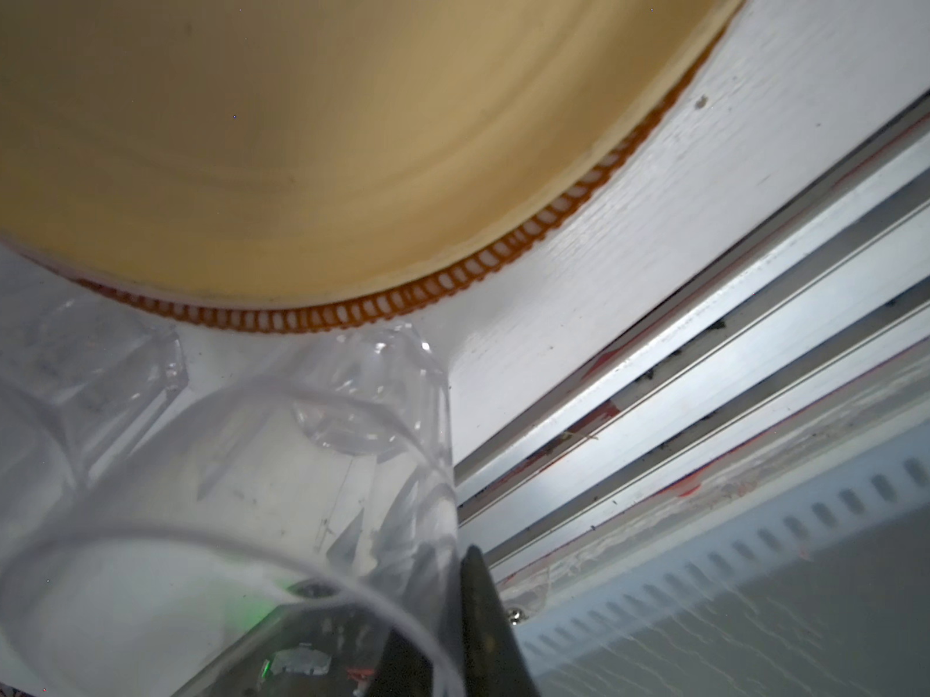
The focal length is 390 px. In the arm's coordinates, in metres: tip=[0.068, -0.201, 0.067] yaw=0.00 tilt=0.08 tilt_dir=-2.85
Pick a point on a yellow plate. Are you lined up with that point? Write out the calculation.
Yellow plate: pixel (244, 153)
Going straight down, the gripper lands at: (453, 399)
Offset right in the picture ≈ -0.049 m
Offset up in the picture ≈ 0.082 m
Picture right, in the arm's axes = (cos(yaw), sin(yaw)) = (cos(0.00), sin(0.00)) = (1.000, 0.000)
Picture up, in the arm's axes = (-sin(yaw), cos(yaw)) = (0.000, 1.000)
Move = offset right · picture right + offset up · picture up = -0.049 · (1.000, 0.000) + 0.082 · (0.000, 1.000) = (-0.049, 0.082) m
Target = tip + move = (0.068, -0.201) + (-0.049, 0.082) = (0.019, -0.119) m
Length of the move = √((-0.049)² + 0.082²) = 0.096 m
Lined up (within 0.02 m)? 0.096 ≥ 0.02, so no
